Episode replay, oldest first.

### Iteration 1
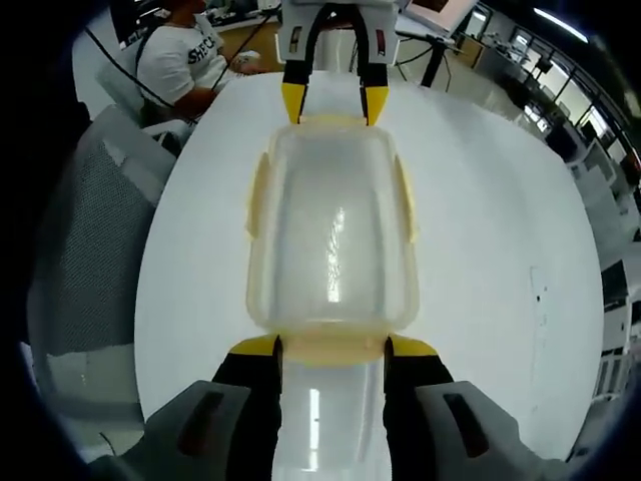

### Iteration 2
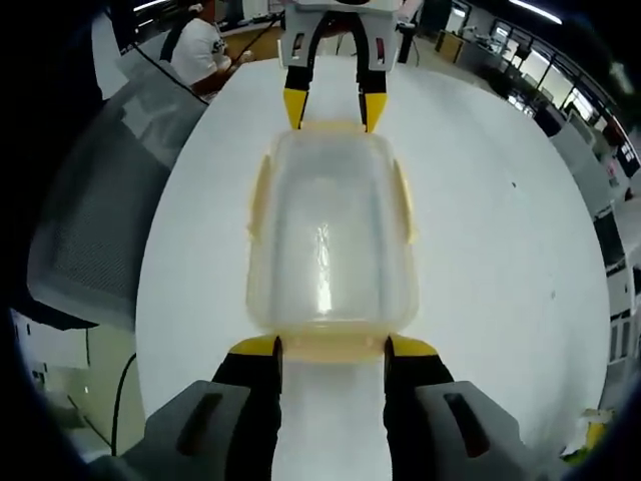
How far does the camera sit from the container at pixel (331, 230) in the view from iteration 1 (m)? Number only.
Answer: 0.197
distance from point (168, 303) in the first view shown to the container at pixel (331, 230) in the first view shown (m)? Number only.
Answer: 0.206
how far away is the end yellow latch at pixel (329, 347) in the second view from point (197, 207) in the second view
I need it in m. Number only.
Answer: 0.227
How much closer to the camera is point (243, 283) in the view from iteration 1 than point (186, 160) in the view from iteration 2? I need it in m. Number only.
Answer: 0.060
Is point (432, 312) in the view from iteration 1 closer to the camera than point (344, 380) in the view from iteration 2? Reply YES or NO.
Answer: NO
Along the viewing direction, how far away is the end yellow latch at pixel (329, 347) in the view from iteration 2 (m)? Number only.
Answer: 0.113
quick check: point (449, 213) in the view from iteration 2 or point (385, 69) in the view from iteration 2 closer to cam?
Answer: point (385, 69) in the view from iteration 2
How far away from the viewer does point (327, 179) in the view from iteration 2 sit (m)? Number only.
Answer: 0.219
